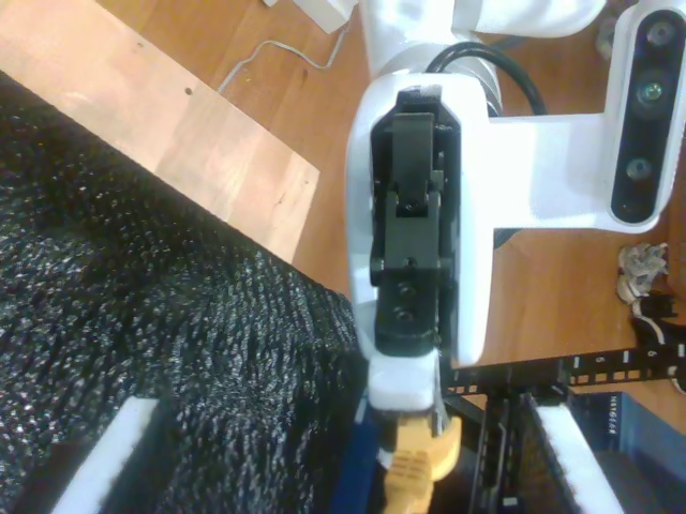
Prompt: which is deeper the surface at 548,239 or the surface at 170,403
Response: The surface at 548,239

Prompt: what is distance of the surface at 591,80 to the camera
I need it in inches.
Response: ~132.1 in

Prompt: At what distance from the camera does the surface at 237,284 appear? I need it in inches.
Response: ~22.8 in

